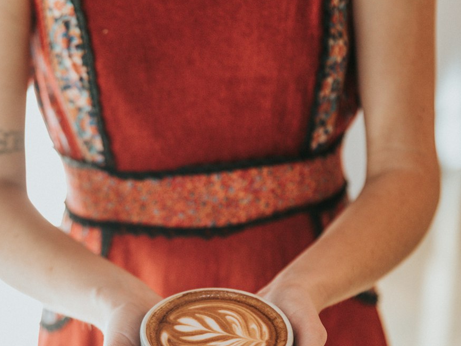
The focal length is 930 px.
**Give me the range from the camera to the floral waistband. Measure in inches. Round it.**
Roughly 31 in.

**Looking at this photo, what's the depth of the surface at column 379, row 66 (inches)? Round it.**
The surface at column 379, row 66 sits about 31 in away.

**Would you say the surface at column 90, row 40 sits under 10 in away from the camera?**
no

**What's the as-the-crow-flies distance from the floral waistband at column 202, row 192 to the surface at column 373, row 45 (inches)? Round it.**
7 in or so.

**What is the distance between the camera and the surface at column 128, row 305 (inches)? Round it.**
That's 28 in.

